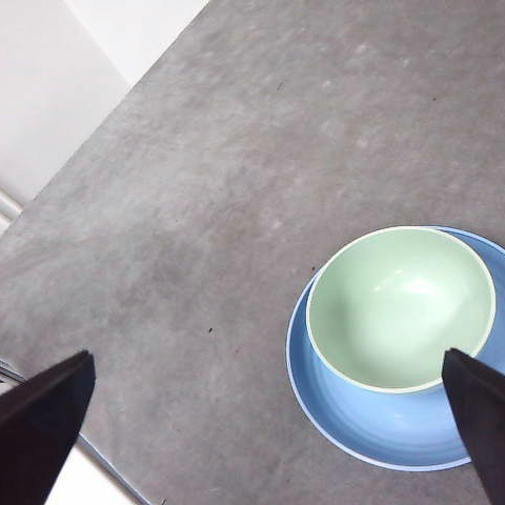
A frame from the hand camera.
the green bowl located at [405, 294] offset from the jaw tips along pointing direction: 26.3 cm
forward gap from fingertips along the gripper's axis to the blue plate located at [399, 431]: 17.2 cm
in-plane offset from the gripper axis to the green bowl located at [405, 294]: 11.8 cm to the right, 11.0 cm down
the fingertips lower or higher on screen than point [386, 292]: lower
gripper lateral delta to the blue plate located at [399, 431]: 9.5 cm to the right
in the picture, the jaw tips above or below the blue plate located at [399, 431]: above
